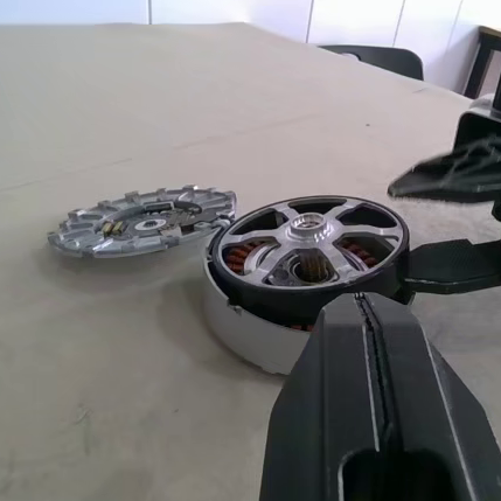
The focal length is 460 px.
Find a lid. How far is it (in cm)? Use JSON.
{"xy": [143, 218], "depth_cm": 22.4}
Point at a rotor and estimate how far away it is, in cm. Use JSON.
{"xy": [310, 241], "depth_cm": 18.2}
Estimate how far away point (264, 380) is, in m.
0.168
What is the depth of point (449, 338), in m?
0.200
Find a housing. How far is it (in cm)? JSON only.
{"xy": [251, 325], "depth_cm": 16.4}
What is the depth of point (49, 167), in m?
0.277
